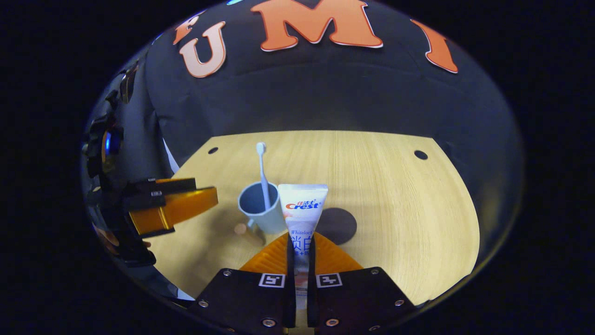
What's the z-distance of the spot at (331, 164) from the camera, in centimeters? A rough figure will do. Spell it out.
Forty-five centimetres
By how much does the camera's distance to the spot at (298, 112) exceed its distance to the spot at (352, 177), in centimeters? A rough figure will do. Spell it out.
Fourteen centimetres
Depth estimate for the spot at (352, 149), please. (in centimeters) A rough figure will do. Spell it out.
Forty-nine centimetres
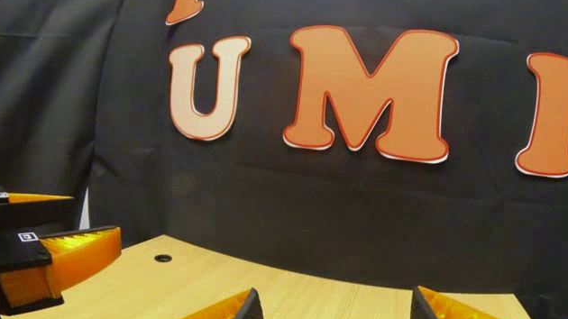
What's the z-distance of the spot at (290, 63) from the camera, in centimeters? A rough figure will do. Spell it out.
Sixty-seven centimetres
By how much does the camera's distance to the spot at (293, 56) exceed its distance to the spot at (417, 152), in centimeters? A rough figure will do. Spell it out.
Eleven centimetres
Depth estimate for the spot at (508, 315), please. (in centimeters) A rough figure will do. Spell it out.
Thirty-six centimetres
